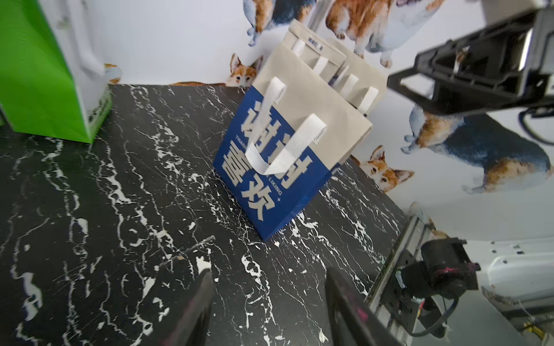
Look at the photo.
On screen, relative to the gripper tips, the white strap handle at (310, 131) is higher.
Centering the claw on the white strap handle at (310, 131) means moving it 5.6cm to the right and 0.8cm up.
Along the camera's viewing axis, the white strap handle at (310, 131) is 27.5cm out.
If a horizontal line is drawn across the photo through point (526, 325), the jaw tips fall above it.
